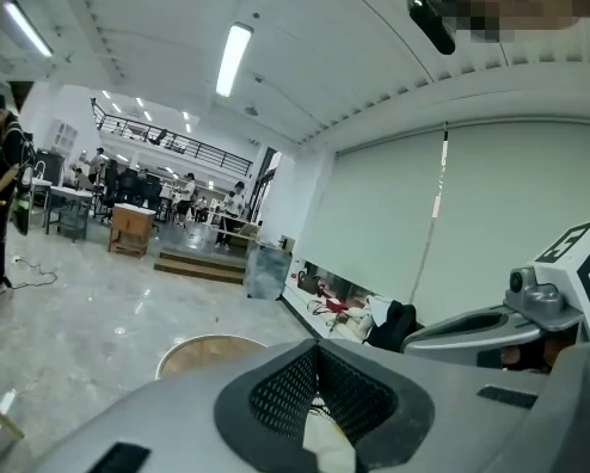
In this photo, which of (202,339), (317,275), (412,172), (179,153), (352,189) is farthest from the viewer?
(179,153)

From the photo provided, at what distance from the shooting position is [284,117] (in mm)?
2739

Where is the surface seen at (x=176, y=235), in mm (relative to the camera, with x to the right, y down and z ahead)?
(-2624, -48, 3674)

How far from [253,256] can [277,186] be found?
204.6 cm

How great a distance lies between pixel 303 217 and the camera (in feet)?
9.033

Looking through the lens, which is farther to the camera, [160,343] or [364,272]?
[364,272]

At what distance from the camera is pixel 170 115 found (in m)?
4.713

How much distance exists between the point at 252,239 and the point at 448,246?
3320 millimetres

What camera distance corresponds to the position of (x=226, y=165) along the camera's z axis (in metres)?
5.397

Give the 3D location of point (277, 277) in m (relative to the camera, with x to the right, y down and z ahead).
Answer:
(-0.264, 0.612, 2.644)

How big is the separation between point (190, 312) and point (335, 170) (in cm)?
269.2

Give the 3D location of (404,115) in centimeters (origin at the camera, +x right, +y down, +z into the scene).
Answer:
(109.3, -129.2, 150.3)

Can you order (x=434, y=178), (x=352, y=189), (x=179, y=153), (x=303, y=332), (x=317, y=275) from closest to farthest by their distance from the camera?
(x=434, y=178) < (x=303, y=332) < (x=352, y=189) < (x=317, y=275) < (x=179, y=153)

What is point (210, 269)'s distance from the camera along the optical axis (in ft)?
9.458

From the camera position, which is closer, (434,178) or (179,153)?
(434,178)

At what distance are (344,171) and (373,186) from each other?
66.9cm

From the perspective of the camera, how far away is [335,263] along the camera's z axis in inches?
86.29

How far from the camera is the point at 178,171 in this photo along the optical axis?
16.541 ft

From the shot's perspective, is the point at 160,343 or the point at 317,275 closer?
the point at 160,343

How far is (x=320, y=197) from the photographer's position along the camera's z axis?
2.770 metres

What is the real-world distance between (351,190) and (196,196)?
178.27 inches

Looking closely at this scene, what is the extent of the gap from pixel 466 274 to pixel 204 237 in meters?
5.015

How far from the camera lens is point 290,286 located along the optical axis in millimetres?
2560
